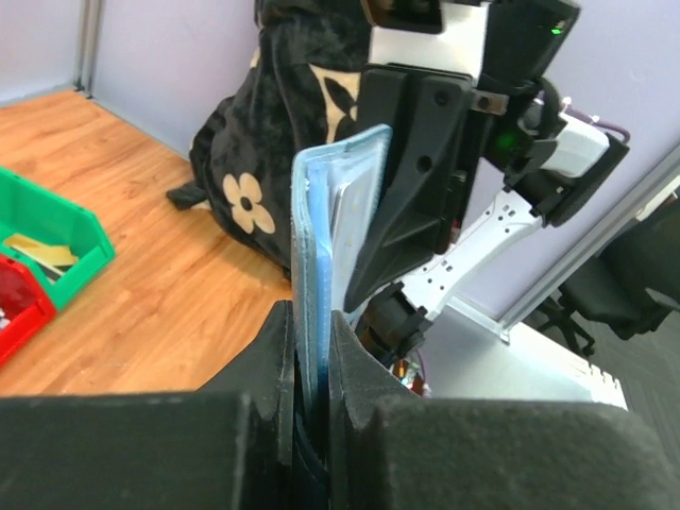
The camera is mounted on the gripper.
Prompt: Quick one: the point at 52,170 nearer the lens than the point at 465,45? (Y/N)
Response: N

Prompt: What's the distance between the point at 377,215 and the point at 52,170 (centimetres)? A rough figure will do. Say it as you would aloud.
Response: sixty-nine centimetres

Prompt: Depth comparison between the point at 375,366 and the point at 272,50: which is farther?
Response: the point at 272,50

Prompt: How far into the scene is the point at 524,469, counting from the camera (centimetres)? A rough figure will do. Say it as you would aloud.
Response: three centimetres

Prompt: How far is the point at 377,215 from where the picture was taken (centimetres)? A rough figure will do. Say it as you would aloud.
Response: twenty-two centimetres

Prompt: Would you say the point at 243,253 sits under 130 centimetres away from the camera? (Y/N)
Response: Y

